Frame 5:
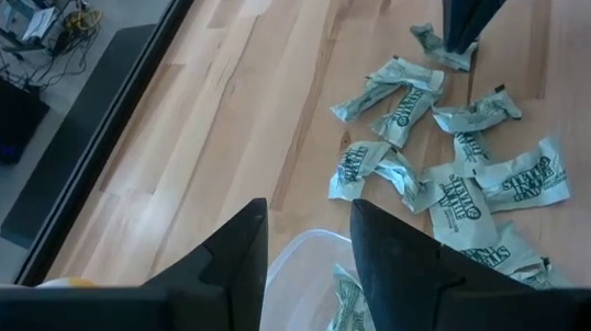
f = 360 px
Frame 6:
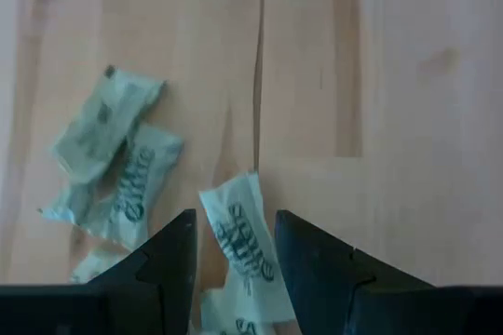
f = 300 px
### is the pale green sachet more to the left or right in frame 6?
Left

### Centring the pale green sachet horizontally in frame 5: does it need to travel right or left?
Left

